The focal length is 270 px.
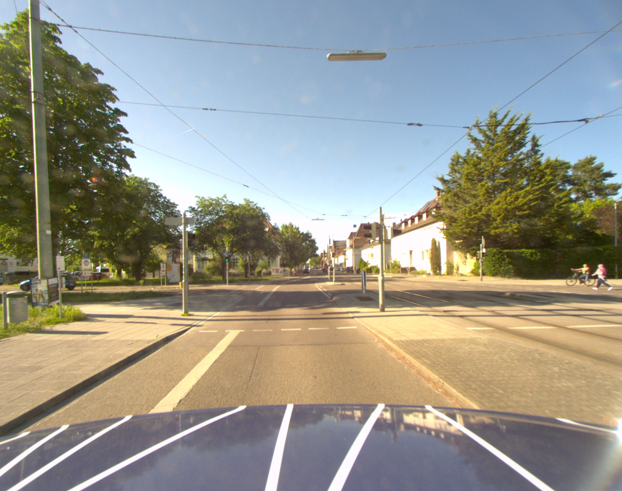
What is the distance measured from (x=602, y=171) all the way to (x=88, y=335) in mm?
65553

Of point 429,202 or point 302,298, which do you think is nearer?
point 302,298

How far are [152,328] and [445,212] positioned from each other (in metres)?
33.8

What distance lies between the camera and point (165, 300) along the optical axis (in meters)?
13.5

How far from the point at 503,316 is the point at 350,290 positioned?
405 inches

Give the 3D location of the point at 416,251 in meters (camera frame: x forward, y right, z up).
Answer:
(44.34, 16.52, -1.10)

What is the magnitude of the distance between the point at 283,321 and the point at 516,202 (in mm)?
31423

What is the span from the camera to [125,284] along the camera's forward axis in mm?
26988

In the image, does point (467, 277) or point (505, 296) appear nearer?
point (505, 296)

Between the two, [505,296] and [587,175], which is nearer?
[505,296]

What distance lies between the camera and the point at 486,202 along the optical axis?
31.2 m

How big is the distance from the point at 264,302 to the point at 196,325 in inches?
206

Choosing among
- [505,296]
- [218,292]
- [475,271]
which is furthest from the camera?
[475,271]

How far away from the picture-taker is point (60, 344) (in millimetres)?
5376

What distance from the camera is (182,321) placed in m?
8.14

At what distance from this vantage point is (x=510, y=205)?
26338mm

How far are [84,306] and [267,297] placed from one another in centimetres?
848

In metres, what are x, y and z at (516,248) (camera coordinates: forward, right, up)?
(29.19, 20.60, -0.48)

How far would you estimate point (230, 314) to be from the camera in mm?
9691

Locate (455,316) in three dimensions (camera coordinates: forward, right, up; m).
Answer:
(8.75, 4.51, -2.27)

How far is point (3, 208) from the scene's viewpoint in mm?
10396

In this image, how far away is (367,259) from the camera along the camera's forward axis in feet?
263

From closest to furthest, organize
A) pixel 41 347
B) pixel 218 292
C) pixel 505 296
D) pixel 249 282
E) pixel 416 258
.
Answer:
pixel 41 347 < pixel 505 296 < pixel 218 292 < pixel 249 282 < pixel 416 258
